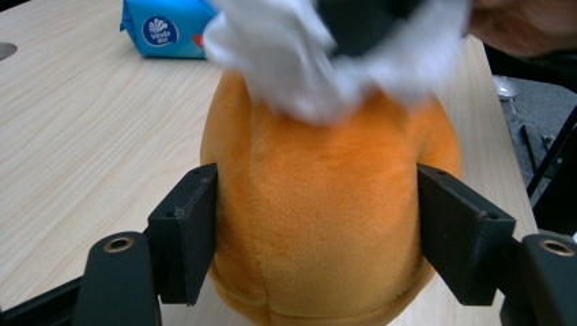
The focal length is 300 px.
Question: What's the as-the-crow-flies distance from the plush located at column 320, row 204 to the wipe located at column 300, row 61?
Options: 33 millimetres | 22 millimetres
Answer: 33 millimetres

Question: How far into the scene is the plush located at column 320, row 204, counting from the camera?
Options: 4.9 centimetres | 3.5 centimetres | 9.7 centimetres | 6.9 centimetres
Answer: 6.9 centimetres

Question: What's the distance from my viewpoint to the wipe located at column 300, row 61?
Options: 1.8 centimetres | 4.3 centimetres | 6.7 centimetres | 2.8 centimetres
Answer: 6.7 centimetres

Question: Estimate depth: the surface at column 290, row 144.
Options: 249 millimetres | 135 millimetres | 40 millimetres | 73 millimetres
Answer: 73 millimetres

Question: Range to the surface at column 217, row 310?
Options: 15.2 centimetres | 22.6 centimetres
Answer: 15.2 centimetres

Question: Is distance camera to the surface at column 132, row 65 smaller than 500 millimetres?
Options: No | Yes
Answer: Yes

